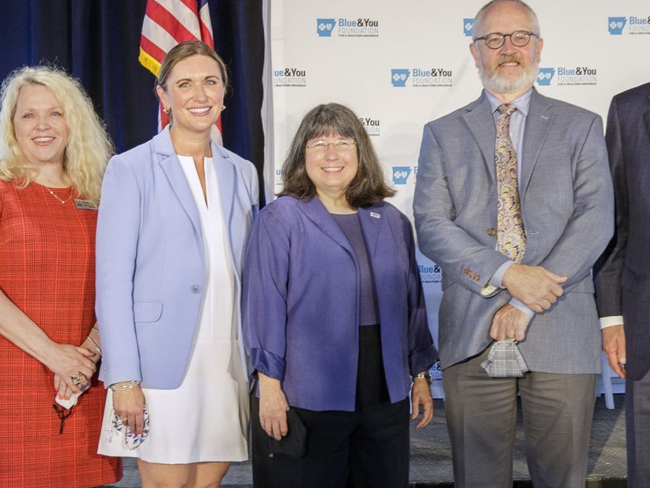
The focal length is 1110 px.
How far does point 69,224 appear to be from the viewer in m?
2.92

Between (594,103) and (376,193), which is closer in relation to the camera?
(376,193)

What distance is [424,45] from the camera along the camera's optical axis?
5474 millimetres

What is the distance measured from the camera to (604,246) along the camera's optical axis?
289cm

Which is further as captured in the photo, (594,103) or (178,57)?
(594,103)

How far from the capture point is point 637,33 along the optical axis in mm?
5498

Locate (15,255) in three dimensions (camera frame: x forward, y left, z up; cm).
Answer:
(284, 79, -3)

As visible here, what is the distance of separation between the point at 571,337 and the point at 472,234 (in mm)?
379

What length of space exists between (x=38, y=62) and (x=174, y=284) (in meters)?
3.31

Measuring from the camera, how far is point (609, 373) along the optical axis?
18.2 ft

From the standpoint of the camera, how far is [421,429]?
15.2 ft

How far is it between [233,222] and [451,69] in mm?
2786

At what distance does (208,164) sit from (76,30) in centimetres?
304

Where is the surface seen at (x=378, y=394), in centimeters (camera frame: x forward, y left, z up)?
(285, -14, -39)

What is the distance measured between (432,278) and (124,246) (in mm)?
2875

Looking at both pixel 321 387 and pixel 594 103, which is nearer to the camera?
pixel 321 387

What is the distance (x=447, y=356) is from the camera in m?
2.97

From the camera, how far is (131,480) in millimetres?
3682

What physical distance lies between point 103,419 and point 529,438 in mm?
1131

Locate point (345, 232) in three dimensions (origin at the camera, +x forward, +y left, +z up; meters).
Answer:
(2.85, -0.05, 0.03)

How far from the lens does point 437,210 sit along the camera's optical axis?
9.89 feet
